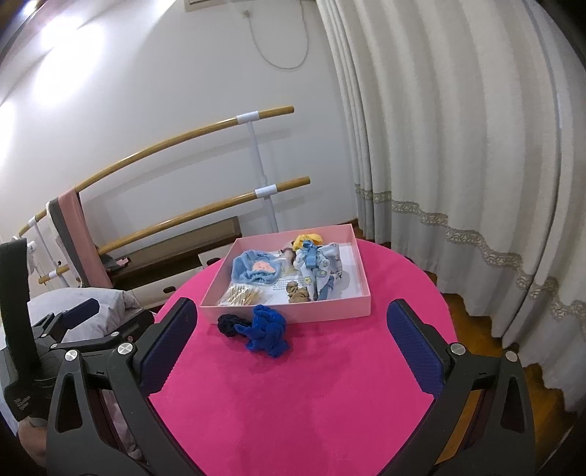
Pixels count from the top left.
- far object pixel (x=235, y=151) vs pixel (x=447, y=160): pixel (x=235, y=151)
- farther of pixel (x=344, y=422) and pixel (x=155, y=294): pixel (x=155, y=294)
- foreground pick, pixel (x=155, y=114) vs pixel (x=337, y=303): pixel (x=337, y=303)
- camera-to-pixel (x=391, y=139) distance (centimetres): 110.5
